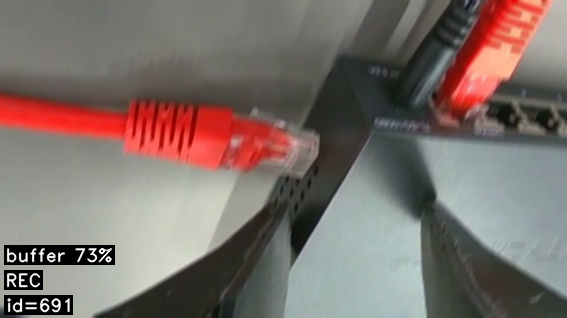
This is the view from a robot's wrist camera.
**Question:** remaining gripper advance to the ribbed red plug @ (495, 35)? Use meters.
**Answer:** 0.020 meters

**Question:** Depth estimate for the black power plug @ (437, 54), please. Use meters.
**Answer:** 0.126 meters

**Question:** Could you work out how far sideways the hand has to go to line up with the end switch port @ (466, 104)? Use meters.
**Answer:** 0.027 meters to the right

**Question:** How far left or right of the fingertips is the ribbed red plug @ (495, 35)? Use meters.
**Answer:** 0.032 meters to the right

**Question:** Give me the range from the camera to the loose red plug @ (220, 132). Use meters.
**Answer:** 0.127 meters

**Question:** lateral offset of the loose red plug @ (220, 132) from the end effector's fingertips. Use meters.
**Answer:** 0.030 meters to the left

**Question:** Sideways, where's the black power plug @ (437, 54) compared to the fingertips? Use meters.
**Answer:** 0.018 meters to the right

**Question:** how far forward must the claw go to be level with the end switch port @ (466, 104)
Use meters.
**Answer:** 0.015 meters

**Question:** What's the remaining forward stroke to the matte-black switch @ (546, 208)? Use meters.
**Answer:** 0.016 meters

